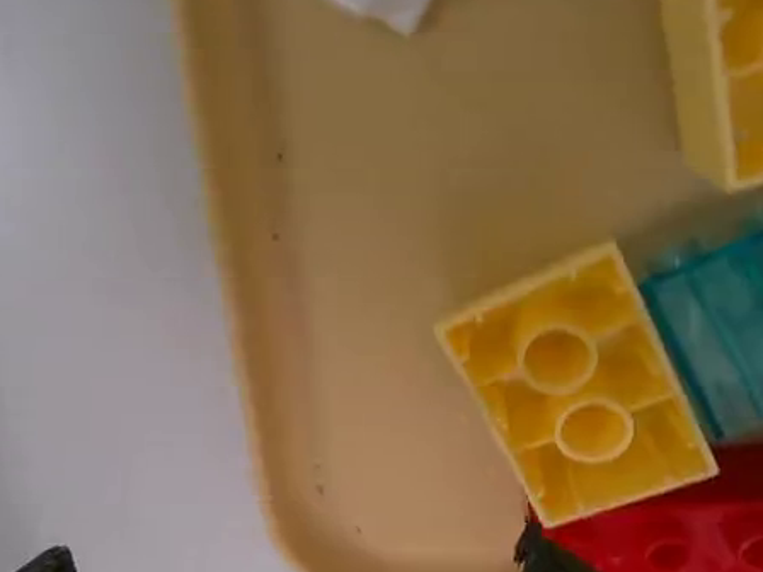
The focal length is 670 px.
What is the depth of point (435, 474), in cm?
15.6
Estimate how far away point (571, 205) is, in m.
0.12
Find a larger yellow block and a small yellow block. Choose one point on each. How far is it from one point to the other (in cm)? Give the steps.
Larger yellow block: at (760, 51), depth ≈ 9.2 cm
Small yellow block: at (576, 383), depth ≈ 11.6 cm
Offset in the image plane ≈ 5.0 cm
Depth offset = 11.6 − 9.2 = 2.4 cm
Total distance = √(offset in the image plane² + depth offset²) = √(5.0² + 2.4²) = 5.5 cm
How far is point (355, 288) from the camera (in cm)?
14.0
